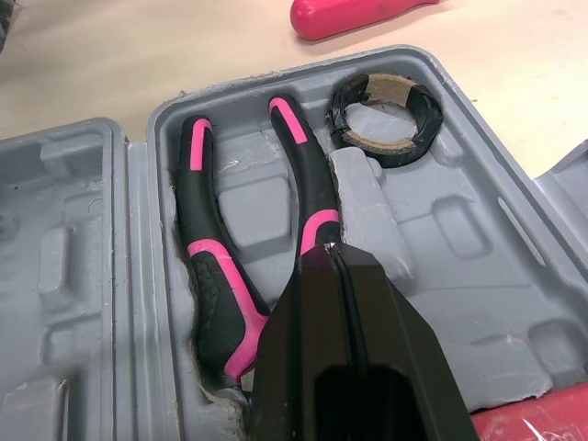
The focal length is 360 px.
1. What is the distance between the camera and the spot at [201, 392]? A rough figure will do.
10 cm
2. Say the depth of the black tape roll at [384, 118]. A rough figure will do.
15 cm
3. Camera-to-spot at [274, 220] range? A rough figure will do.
13 cm
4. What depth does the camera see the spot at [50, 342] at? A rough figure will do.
12 cm
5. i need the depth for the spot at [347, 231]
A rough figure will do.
12 cm
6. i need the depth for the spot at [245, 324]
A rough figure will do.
10 cm
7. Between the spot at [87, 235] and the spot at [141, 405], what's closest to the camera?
the spot at [141, 405]
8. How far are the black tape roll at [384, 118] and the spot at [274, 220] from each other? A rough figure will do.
7 cm
